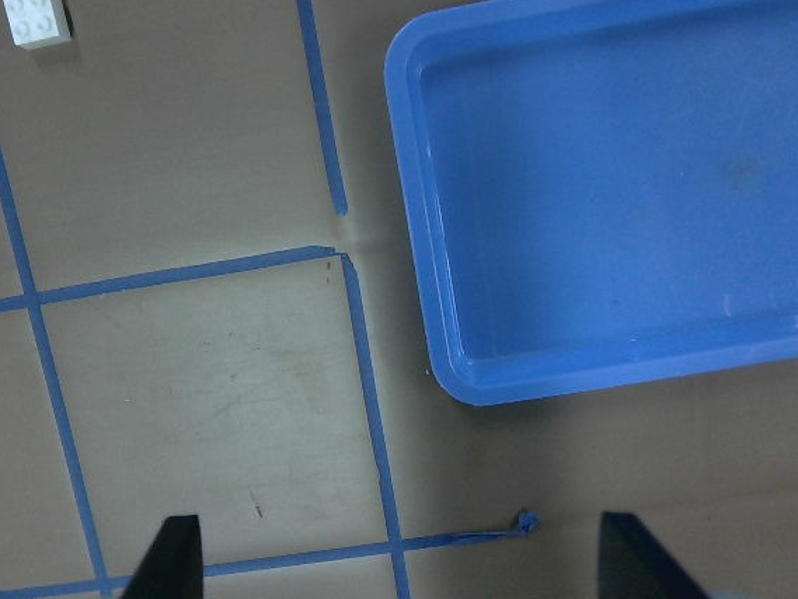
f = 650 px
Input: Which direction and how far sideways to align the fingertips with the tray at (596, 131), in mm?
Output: 155 mm right
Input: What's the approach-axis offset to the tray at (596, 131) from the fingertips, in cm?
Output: ~31.1 cm
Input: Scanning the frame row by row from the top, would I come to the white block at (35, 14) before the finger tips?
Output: Yes
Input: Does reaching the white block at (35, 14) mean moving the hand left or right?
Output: Left
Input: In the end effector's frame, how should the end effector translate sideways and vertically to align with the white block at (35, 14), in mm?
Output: 230 mm left, 210 mm up
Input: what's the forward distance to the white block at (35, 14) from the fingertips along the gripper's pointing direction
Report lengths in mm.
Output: ~304 mm
